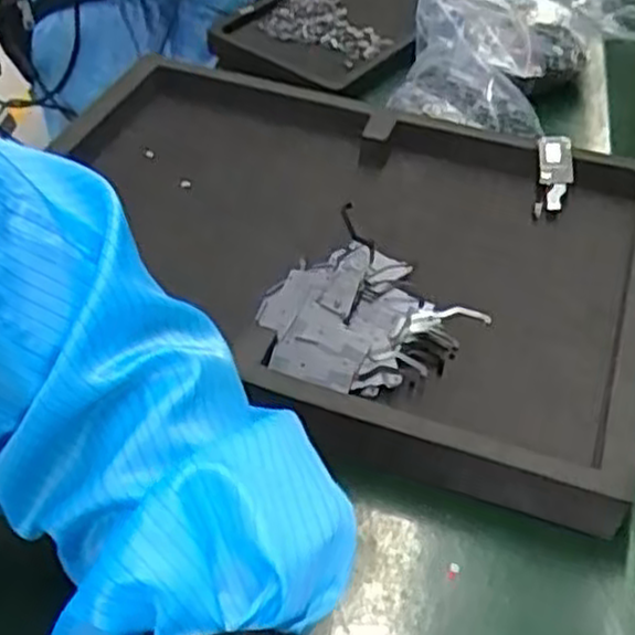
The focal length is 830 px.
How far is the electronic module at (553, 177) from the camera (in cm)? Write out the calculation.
Endpoints: (557, 136), (552, 214)
Physical size ≈ 5.6 cm
Apparent size = √((557 - 552)² + (214 - 136)²) = 78 px
Depth = focal length · physical size / apparent size = 830 · 5.6 / 78 = 59.6 cm
